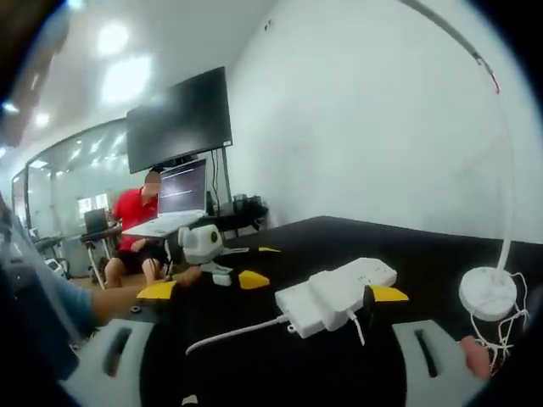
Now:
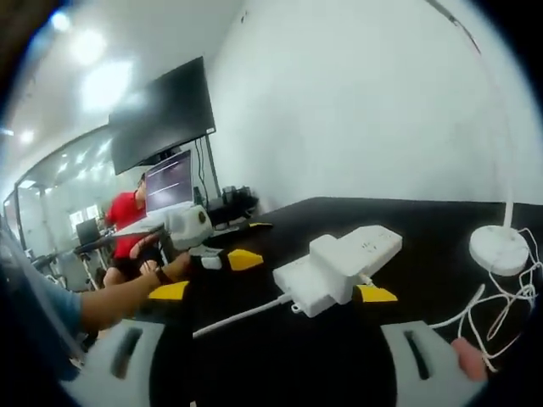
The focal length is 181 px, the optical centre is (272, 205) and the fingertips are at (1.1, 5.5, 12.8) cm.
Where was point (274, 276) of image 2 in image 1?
[276, 298]
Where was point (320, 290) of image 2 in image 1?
[314, 316]
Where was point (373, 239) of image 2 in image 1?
[369, 273]
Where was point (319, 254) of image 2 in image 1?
[315, 288]
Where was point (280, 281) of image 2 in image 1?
[281, 303]
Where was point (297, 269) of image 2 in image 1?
[296, 294]
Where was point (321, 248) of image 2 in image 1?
[317, 283]
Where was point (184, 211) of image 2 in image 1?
[197, 229]
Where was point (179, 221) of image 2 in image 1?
[192, 238]
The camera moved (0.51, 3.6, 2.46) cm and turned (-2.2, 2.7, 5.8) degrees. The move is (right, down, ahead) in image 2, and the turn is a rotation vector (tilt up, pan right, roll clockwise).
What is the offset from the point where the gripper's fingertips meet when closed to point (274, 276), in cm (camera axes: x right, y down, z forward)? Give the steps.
Same point in image 1: (276, 298)
Lens distortion: too large to triangulate
Estimated depth ≈ 25.4 cm
Right of the camera ≈ 0.3 cm
Down from the camera ≈ 10.6 cm
From the fingertips = (right, down, depth) − fingertips = (0.3, 10.6, 25.4) − (1.1, 5.5, 12.8) = (-0.8, 5.1, 12.6) cm
Between the fingers? no
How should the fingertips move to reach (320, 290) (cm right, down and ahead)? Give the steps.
Same point in image 1: (314, 316)
Lens distortion: too large to triangulate
Estimated depth ≈ 18.3 cm
Right of the camera ≈ 5.4 cm
Down from the camera ≈ 9.7 cm
From the fingertips = (right, down, depth) − fingertips = (5.4, 9.7, 18.3) − (1.1, 5.5, 12.8) = (4.3, 4.2, 5.5) cm
Between the fingers? no
